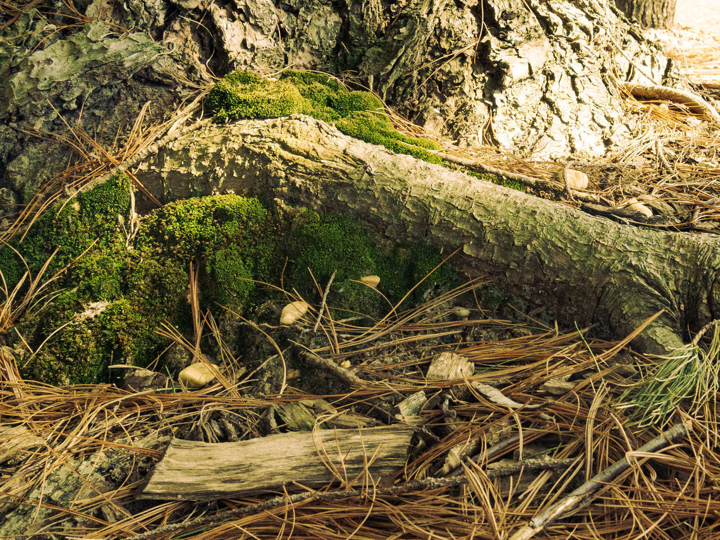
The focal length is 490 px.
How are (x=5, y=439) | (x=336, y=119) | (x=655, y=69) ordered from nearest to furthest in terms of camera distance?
(x=5, y=439) → (x=336, y=119) → (x=655, y=69)

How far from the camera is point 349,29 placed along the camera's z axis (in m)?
3.22

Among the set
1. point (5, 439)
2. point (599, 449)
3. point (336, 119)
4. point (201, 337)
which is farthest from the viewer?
point (336, 119)

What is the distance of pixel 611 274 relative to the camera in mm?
2203

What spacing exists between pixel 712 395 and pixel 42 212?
3269mm

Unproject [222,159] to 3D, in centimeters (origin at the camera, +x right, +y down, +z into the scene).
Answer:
(-73, -59, 266)

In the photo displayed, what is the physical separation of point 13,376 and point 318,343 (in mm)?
1417

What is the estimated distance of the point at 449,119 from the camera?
11.2 feet

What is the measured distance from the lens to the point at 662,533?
149 cm

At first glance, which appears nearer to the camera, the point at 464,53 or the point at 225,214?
the point at 225,214

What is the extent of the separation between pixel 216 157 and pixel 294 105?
1.88 feet

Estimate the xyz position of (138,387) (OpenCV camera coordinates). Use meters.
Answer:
(-1.01, 0.53, 2.26)

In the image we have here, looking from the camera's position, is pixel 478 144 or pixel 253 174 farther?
pixel 478 144

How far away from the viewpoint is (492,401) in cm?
192

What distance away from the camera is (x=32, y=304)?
8.34 feet

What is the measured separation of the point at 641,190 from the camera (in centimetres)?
299

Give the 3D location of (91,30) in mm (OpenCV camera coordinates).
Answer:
(-1500, -1343, 2796)

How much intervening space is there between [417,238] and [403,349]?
22.2 inches

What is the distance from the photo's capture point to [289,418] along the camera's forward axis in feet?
6.56

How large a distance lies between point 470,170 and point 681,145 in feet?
6.20

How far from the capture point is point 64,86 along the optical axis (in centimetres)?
275

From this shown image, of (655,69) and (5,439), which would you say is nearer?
(5,439)

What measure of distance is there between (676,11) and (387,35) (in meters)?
7.25
